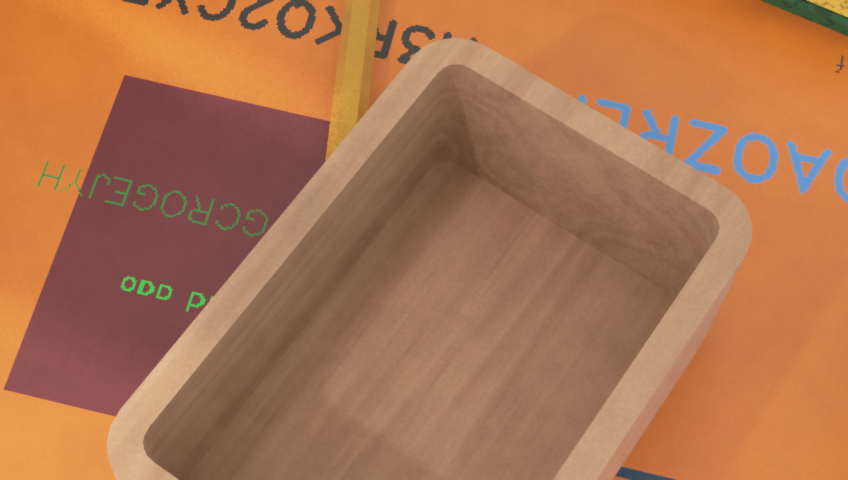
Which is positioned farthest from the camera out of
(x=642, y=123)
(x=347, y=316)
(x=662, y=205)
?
(x=642, y=123)

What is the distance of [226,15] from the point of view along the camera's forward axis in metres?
0.401

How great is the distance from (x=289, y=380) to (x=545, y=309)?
0.060 metres

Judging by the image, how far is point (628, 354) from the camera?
36.0cm

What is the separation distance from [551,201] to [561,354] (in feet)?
0.115

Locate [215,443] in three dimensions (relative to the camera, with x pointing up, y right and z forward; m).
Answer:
(-0.044, -0.045, 0.347)

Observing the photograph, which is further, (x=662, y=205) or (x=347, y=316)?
(x=347, y=316)

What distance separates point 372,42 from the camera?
0.392 metres

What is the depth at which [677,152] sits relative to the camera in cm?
38.8

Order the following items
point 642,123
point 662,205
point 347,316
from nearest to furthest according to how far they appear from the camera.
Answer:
point 662,205, point 347,316, point 642,123

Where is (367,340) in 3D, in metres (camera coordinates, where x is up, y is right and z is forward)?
(-0.022, -0.013, 0.360)

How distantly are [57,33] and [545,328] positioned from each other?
0.464 feet

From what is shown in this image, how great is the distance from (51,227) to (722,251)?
0.505ft

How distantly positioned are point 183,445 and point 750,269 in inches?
5.41

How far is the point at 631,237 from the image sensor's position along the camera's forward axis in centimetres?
35.8

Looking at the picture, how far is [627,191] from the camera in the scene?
0.344 metres

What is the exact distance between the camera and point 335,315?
362 mm

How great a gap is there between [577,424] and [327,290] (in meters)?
0.063

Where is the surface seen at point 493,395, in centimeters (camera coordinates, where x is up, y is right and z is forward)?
(-3.4, 1.5, 35.5)

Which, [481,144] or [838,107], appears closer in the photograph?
[481,144]

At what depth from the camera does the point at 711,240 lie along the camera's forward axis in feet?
1.101

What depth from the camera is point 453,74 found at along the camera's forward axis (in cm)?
34.7

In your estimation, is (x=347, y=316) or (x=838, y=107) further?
(x=838, y=107)
